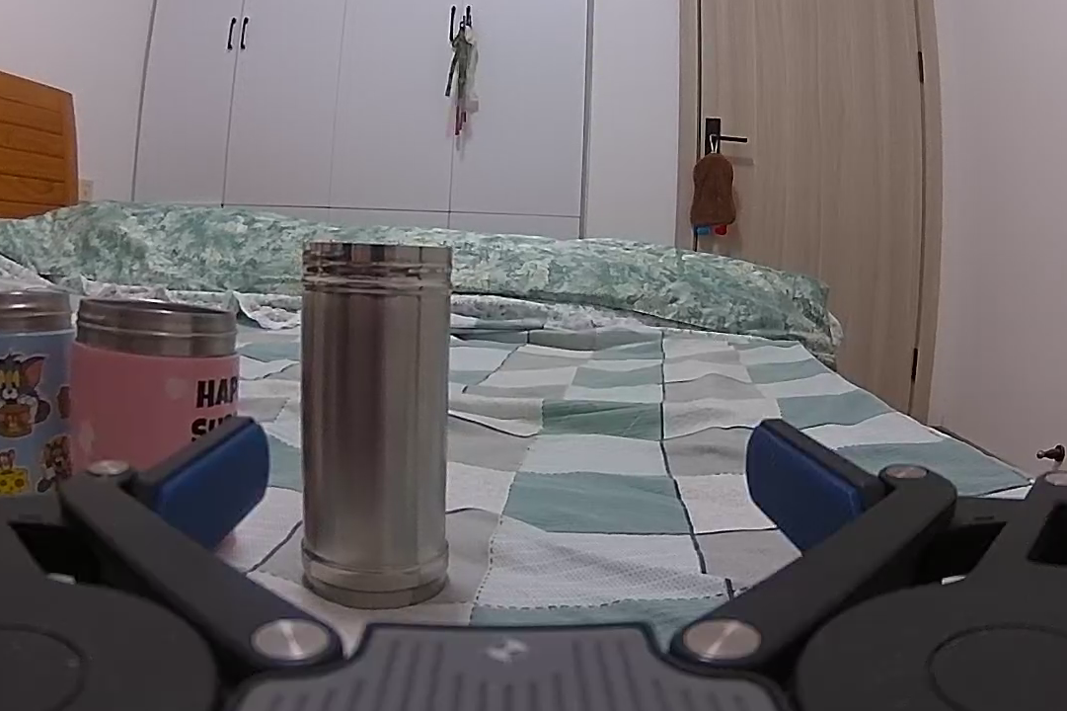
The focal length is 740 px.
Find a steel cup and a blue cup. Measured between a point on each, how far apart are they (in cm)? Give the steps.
Steel cup: pixel (375, 428), depth ~ 26.7 cm
Blue cup: pixel (5, 378), depth ~ 27.2 cm
Offset in the image plane ~ 18.0 cm
Depth offset = 27.2 - 26.7 = 0.5 cm
Straight-line distance = sqrt(offset in the image plane**2 + depth offset**2) = sqrt(18.0**2 + 0.5**2) = 18.0 cm
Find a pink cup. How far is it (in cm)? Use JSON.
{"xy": [153, 378], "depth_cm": 27.2}
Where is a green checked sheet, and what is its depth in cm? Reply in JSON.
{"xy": [606, 457], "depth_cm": 48.3}
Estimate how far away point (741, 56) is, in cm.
227.1
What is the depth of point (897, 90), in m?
2.197
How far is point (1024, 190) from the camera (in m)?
1.675
